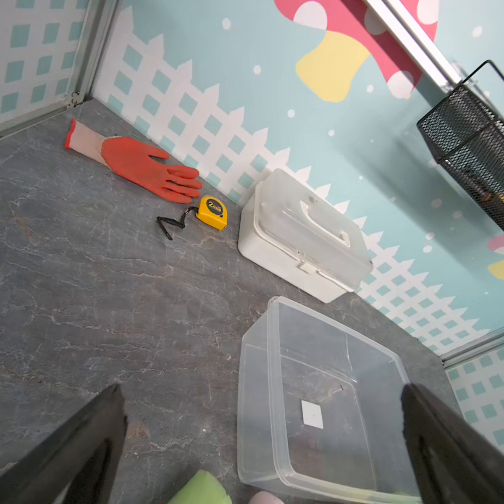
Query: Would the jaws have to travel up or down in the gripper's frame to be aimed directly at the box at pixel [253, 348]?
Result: down
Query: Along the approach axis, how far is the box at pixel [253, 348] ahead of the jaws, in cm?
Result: 21.7 centimetres
